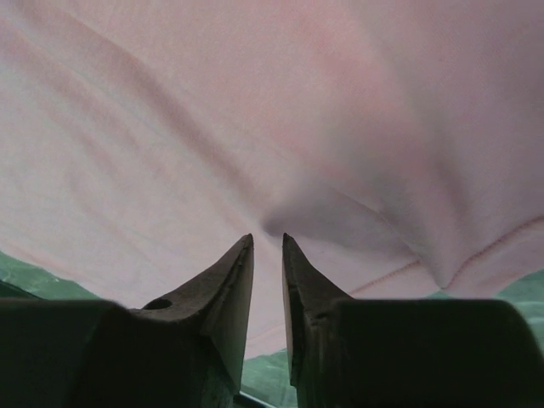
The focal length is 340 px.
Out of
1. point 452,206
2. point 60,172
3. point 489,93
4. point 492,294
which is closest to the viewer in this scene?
point 489,93

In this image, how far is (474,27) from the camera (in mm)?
85

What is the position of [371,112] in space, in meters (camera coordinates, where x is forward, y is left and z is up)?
(0.108, -0.030, 0.029)

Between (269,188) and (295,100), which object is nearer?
(295,100)

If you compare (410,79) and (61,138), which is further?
(61,138)

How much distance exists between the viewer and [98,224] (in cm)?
20.5

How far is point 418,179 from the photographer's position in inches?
4.77

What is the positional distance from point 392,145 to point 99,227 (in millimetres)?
181

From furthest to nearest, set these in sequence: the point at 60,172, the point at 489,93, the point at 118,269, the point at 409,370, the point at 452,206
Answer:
the point at 118,269 > the point at 60,172 > the point at 452,206 > the point at 489,93 > the point at 409,370

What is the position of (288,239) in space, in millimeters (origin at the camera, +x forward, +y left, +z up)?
(139, -4, -15)

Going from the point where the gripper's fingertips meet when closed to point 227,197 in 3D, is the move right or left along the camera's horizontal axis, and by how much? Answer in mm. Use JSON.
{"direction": "left", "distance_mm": 18}

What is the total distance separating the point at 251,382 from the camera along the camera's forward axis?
0.355m

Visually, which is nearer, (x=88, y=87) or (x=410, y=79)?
(x=410, y=79)

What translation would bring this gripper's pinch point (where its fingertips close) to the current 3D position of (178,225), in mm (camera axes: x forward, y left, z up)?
(33, 49, 6)

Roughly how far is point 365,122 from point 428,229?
5.5 cm

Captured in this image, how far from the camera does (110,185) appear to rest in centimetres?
17.3

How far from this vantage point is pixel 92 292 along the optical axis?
29.0 centimetres

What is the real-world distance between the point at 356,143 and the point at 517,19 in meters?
0.054

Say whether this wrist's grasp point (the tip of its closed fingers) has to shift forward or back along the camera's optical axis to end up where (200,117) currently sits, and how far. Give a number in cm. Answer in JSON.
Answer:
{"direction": "back", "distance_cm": 2.2}

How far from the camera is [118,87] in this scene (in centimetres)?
12.8

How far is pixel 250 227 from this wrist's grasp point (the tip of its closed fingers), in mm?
20

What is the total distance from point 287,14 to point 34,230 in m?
0.237

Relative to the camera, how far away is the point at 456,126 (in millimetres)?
104

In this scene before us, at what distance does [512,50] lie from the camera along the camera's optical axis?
8.6 centimetres

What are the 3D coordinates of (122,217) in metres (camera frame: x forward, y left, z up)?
(0.191, 0.089, -0.009)

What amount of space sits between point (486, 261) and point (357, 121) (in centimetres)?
8.6
